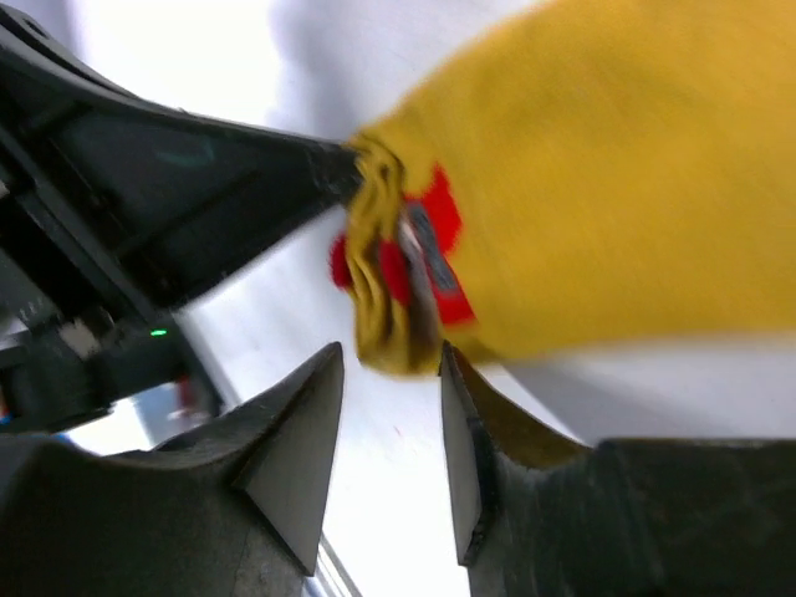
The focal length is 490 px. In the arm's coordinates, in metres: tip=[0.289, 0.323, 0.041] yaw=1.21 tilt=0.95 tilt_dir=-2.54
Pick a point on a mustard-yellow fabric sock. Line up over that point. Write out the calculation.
Mustard-yellow fabric sock: at (590, 171)
Where the gripper would land: (417, 345)
Error right in the picture ≈ 0.050 m
Error up in the picture ≈ 0.060 m
Picture right, in the arm's axes = (cos(yaw), sin(yaw)) = (cos(1.21), sin(1.21)) = (0.353, 0.936)
Picture up, in the arm's axes = (-sin(yaw), cos(yaw)) = (-0.936, 0.353)
Move = error right × picture right + error up × picture up = 0.050 × (0.353, 0.936) + 0.060 × (-0.936, 0.353) = (-0.039, 0.068) m
Goal = tip + move = (0.289, 0.323) + (-0.039, 0.068) = (0.250, 0.391) m
Distance to move = √((-0.039)² + 0.068²) = 0.078 m
Already lined up (within 0.02 m)? 0.078 ≥ 0.02, so no
